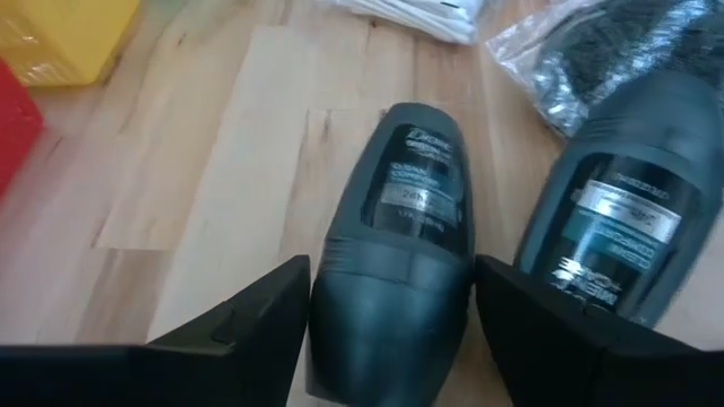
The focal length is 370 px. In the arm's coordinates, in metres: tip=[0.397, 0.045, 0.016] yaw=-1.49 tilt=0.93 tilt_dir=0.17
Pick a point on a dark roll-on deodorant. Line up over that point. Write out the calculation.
Dark roll-on deodorant: pixel (403, 215)
Going straight down, the gripper lands at: (398, 270)
Offset right in the picture: about 0.002 m
Offset up in the picture: about 0.011 m
Picture right, in the arm's axes = (cos(yaw), sin(yaw)) = (cos(-1.49), sin(-1.49)) = (0.081, -0.997)
Picture up, in the arm's axes = (-sin(yaw), cos(yaw)) = (0.997, 0.081)
Move = offset right * picture right + offset up * picture up = 0.002 * (0.081, -0.997) + 0.011 * (0.997, 0.081) = (0.011, -0.001) m
New position = tip + move = (0.397, 0.045) + (0.011, -0.001) = (0.408, 0.044) m
Distance to move = sqrt(0.011^2 + (-0.001)^2) = 0.011 m
Already lined up (within 0.02 m)? 0.011 < 0.02, so yes
